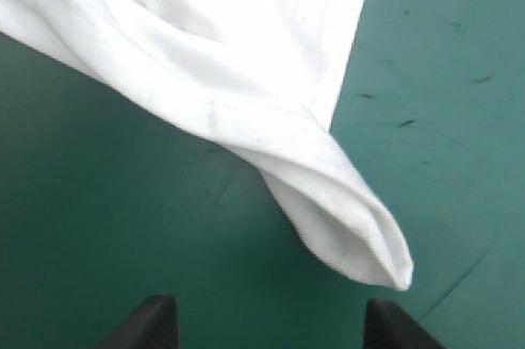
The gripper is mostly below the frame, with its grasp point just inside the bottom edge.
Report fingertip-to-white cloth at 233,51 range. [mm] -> 118
